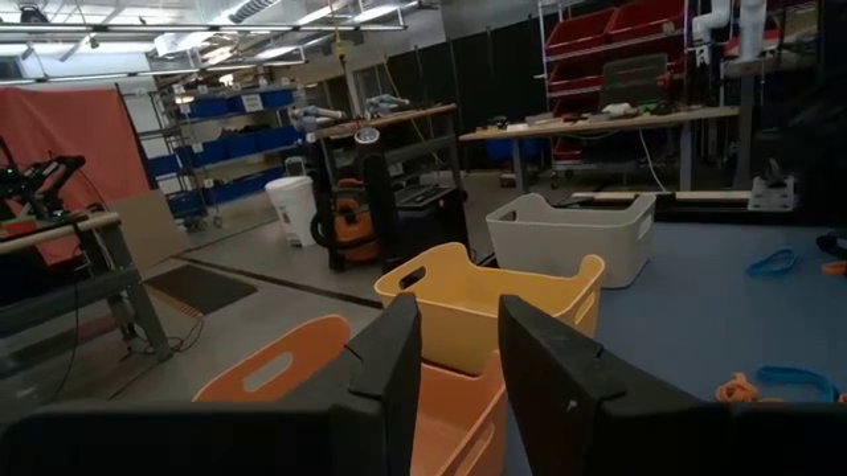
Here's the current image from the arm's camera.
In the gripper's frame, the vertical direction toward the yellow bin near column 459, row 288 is down.
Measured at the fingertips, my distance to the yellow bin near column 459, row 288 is 42 centimeters.
